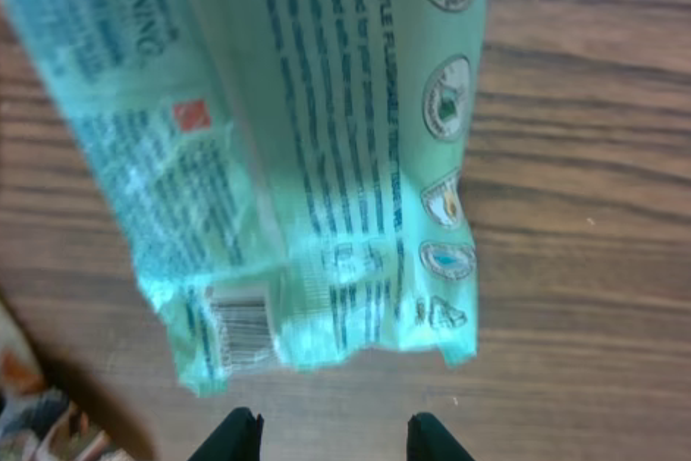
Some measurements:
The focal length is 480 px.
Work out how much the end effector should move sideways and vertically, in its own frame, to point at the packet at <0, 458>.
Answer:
Left by 9.1 cm / down by 2.8 cm
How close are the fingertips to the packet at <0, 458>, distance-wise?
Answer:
Approx. 9.7 cm
